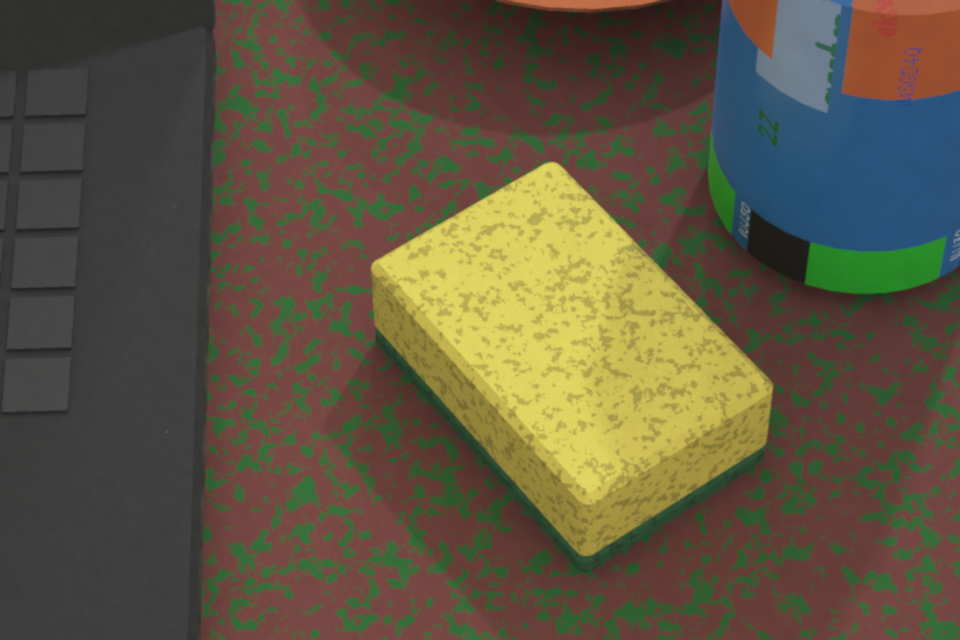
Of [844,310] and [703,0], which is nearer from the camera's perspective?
[844,310]

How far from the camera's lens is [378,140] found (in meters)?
0.794

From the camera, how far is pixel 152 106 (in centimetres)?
78.6

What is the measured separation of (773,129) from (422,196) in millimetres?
107

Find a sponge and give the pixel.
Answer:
[570,364]

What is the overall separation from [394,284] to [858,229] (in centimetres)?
11.5

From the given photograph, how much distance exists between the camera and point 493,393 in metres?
0.705

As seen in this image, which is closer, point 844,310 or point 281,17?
point 844,310

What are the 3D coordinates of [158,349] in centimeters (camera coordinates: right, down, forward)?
(-7.9, 0.7, 73.8)

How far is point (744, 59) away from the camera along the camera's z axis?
0.715 metres

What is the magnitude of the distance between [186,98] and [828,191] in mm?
175

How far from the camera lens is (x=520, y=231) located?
2.409 ft

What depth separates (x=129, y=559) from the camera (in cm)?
70.2

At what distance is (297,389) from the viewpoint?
0.746 metres

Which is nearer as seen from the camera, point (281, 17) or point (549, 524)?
point (549, 524)

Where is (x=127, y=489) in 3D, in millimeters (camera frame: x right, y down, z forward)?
(-84, 40, 713)

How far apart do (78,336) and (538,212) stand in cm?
11.8

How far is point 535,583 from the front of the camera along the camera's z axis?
0.711 meters
